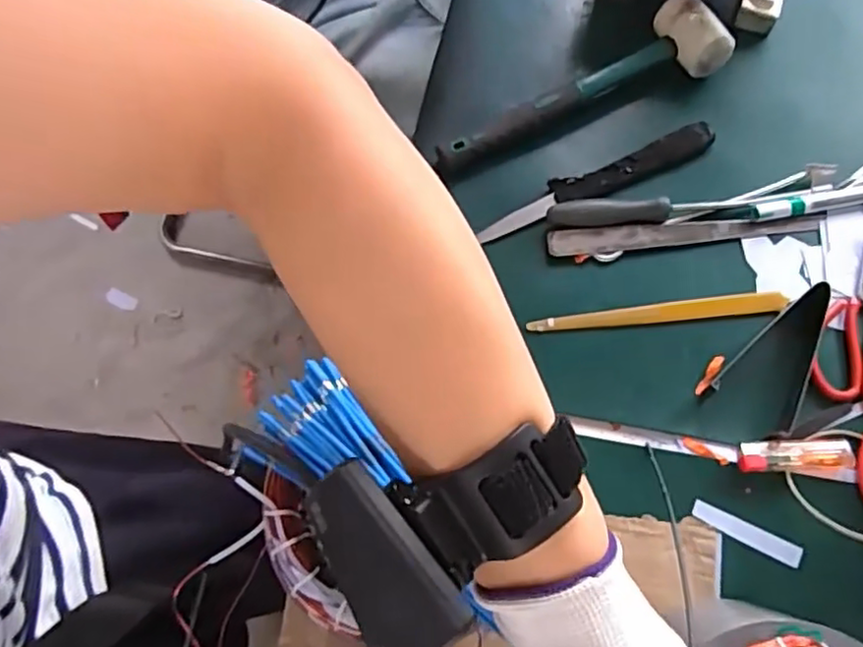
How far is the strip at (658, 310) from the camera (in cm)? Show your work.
Edges: (526, 327), (791, 300)
Actual span: about 21.7 cm
Span in pixels = sqrt((791 - 526)^2 + (327 - 300)^2) = 266 px
Focal length: about 650 px
Distance from the camera = focal length * actual span / span in pixels = 650 * 21.7 / 266 = 53.0 cm
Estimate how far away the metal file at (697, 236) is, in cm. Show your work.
Edges: (544, 245), (819, 227)
Actual span: about 23.7 cm
Span in pixels = sqrt((819 - 544)^2 + (245 - 227)^2) = 276 px
Distance from the camera = focal length * actual span / span in pixels = 650 * 23.7 / 276 = 55.8 cm
